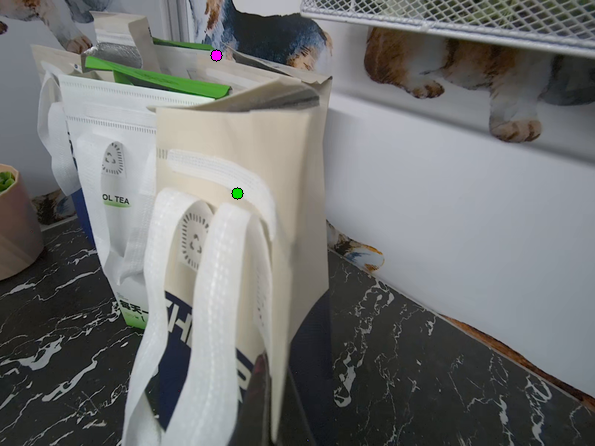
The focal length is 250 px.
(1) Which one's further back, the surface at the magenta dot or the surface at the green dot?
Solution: The surface at the magenta dot
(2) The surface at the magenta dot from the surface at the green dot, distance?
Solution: Approx. 390 millimetres
